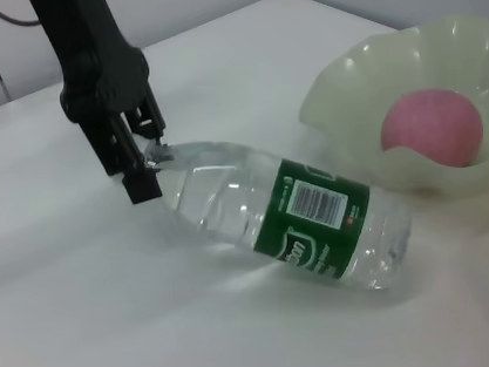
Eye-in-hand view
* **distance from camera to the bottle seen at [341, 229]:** 41 cm
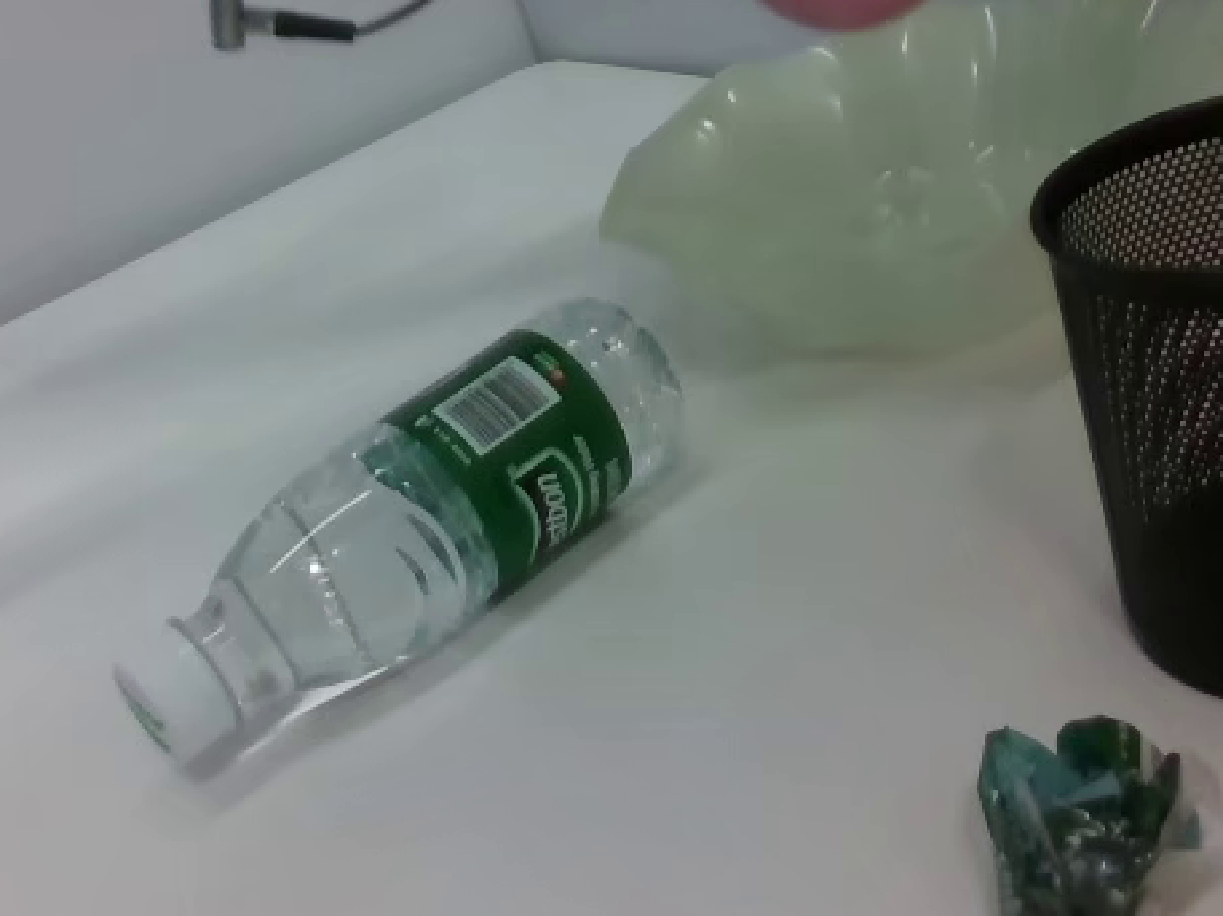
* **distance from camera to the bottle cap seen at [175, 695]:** 42 cm
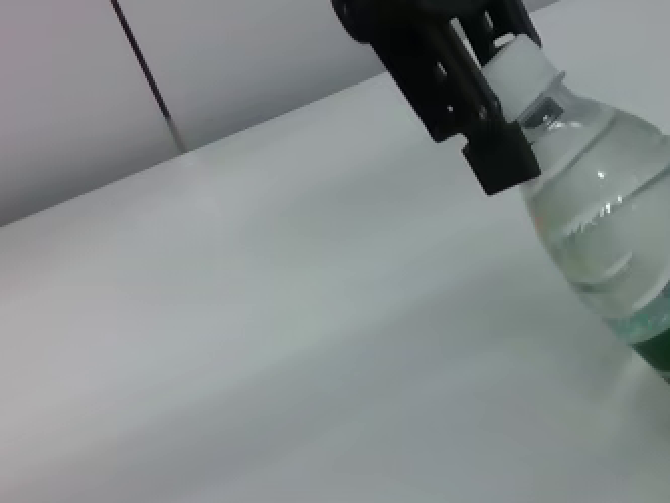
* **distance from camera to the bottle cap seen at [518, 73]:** 37 cm
